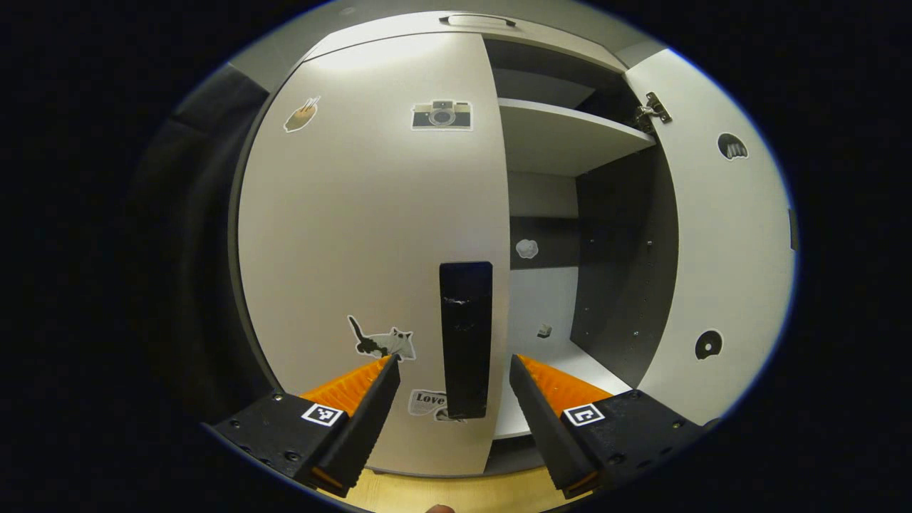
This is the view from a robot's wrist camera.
I'd like to know the width of the black vertical handle. I need it in centimeters. Number only.
Answer:
2.9
The black vertical handle and the white shelf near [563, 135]: which of them is farther from the lens?
Answer:
white shelf
What is the depth value of the cat sticker in centimeters? Number only.
Answer:
16.5
